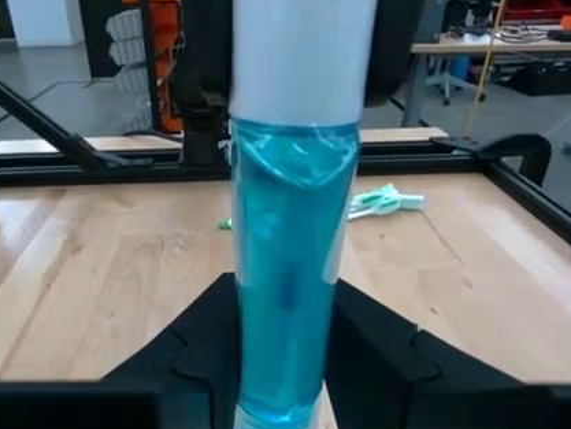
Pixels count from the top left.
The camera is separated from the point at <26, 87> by 149 inches.
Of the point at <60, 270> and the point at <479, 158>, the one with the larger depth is the point at <479, 158>.
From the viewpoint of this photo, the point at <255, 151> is 3 inches away.
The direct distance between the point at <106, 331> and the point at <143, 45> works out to 93 inches.
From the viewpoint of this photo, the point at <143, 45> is 93 inches away.
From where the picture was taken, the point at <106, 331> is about 13 inches away.
